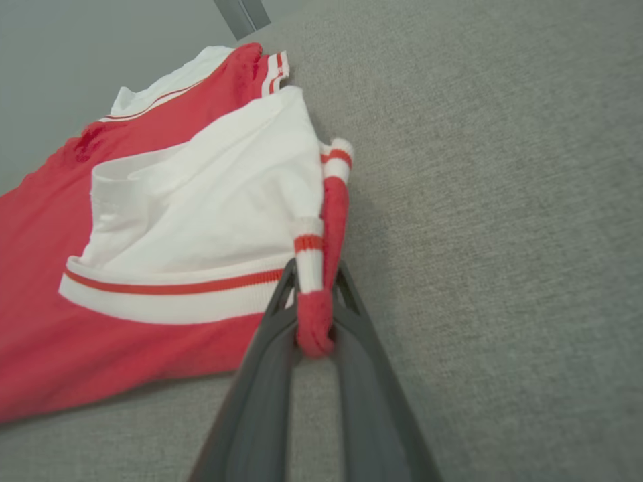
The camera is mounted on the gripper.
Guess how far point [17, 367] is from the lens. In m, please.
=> About 0.142 metres from the camera.
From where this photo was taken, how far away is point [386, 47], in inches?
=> About 7.5 inches.
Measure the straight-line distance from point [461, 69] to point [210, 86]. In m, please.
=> They're about 0.156 metres apart.
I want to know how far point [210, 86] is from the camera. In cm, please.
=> Around 21.9 centimetres.
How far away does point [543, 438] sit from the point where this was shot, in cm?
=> 8.6 centimetres or so.
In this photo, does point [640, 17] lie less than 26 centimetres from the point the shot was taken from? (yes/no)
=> Yes.
